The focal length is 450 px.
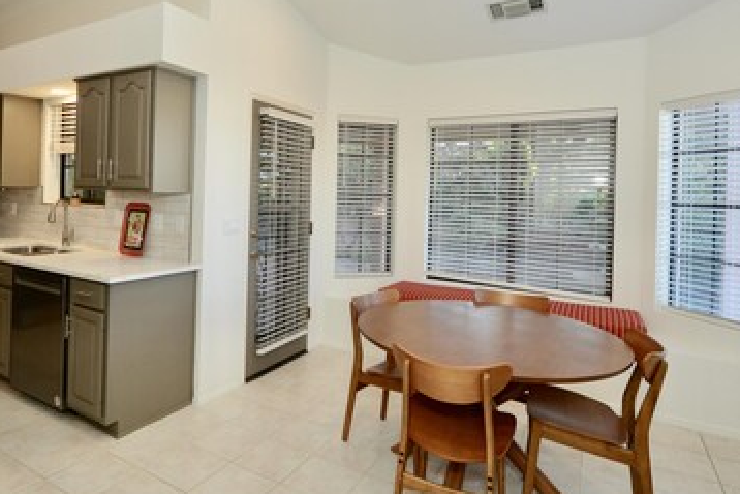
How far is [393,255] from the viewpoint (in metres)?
4.55

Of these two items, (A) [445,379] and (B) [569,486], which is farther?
(B) [569,486]

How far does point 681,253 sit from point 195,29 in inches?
147

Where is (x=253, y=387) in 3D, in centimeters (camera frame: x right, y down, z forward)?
(-89, 99, 339)

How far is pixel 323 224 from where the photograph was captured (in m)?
4.20

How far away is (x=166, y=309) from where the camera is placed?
2.78m

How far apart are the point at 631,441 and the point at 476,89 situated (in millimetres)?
3017

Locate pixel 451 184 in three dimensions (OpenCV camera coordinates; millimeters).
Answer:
(740, -646, 4454)

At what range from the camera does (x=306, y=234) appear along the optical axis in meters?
4.02

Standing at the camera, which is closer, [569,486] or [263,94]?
[569,486]

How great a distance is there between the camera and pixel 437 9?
133 inches

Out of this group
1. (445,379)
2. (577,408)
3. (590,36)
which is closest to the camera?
(445,379)

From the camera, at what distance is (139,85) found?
2613 millimetres

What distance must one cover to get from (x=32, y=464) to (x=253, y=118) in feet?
7.97

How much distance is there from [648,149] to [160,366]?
380cm

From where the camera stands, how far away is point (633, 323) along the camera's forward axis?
353 cm

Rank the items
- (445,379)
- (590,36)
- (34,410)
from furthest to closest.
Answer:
(590,36), (34,410), (445,379)

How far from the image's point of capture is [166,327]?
9.19 feet

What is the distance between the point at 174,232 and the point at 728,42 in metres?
3.85

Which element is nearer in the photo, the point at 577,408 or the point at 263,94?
the point at 577,408

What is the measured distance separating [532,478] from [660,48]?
10.2 ft

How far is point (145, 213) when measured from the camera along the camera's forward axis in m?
3.12

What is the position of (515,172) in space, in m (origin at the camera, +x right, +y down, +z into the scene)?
(1.27, -0.72, 4.21)
